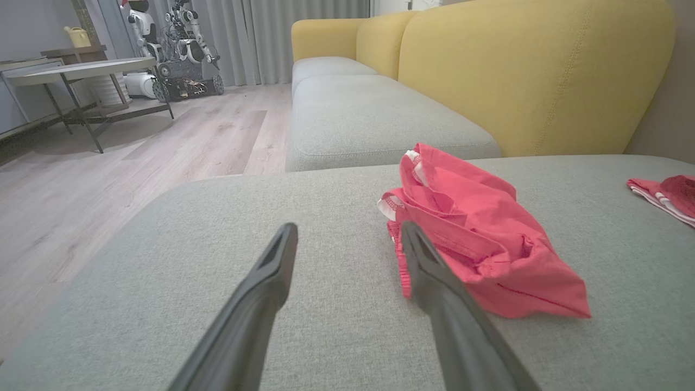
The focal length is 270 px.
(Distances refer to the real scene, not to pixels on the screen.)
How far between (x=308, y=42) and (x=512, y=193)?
2786mm

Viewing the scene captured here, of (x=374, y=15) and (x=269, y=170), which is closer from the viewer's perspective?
(x=269, y=170)

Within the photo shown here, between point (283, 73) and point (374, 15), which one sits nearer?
point (374, 15)

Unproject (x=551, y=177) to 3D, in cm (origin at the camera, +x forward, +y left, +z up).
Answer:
(40.7, -31.9, 4.5)

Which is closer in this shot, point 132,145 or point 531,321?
point 531,321

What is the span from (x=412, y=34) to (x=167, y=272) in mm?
1459

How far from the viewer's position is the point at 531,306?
0.204 m

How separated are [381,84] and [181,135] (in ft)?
4.643

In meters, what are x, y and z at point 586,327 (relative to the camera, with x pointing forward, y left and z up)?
(0.207, -0.195, -0.099)

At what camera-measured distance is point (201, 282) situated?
25.7cm

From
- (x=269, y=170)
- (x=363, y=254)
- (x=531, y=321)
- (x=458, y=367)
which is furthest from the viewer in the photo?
(x=269, y=170)

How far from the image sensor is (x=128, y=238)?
0.333m

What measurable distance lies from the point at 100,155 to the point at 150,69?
1694mm

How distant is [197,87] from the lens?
8.997 feet

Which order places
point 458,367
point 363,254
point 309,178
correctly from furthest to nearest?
point 309,178
point 363,254
point 458,367

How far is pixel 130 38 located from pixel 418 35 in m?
3.329

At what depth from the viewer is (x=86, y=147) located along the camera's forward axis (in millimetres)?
1614

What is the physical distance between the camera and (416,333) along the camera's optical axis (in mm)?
209

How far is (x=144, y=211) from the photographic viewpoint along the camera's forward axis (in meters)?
0.391

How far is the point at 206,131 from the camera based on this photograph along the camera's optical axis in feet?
5.996

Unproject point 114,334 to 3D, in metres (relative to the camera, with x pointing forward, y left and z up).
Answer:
(0.218, 0.200, -0.110)

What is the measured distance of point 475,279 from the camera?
178mm

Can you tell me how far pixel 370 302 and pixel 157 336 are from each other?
0.593 feet
